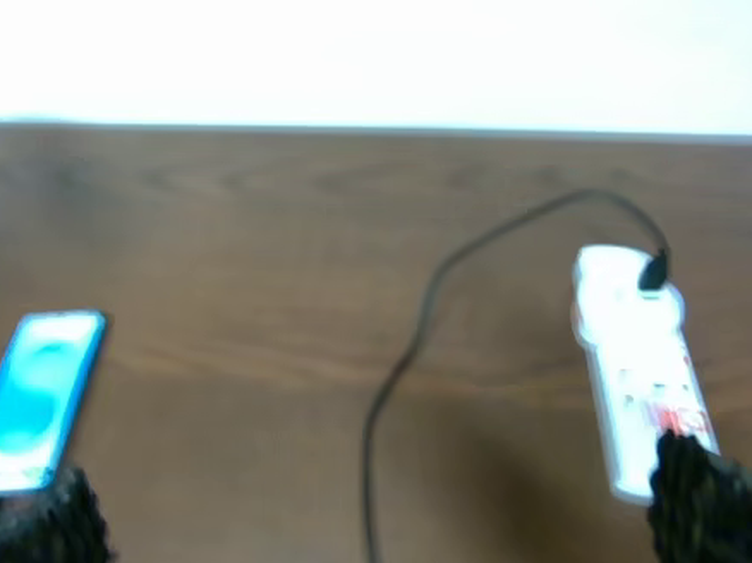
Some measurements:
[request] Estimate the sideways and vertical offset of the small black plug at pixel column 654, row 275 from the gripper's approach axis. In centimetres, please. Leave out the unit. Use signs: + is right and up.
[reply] [20.4, -6.8]
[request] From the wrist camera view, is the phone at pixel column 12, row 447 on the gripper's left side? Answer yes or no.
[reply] yes
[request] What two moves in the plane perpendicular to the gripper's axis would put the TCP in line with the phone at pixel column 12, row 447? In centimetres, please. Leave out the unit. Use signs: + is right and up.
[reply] [-25.3, -19.0]
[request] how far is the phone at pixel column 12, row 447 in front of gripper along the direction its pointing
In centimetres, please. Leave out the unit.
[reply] 25.1
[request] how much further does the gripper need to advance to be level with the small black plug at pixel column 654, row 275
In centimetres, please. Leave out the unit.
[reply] 28.7
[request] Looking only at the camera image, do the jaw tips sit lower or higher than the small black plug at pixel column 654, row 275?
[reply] lower
